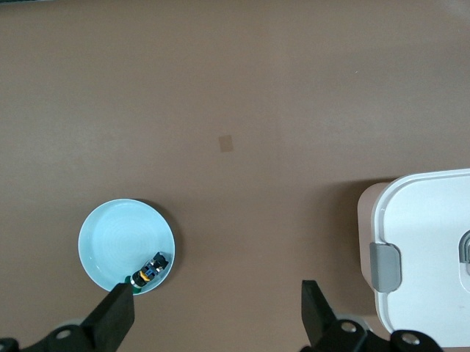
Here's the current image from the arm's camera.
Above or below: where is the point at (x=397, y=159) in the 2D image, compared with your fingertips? The point at (x=397, y=159) appears above the fingertips in the 2D image.
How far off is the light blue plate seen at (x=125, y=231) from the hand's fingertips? That's about 429 millimetres.
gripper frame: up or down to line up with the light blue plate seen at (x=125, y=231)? Shift down.
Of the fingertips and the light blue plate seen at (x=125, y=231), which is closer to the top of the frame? The light blue plate seen at (x=125, y=231) is nearer the top of the frame than the fingertips.
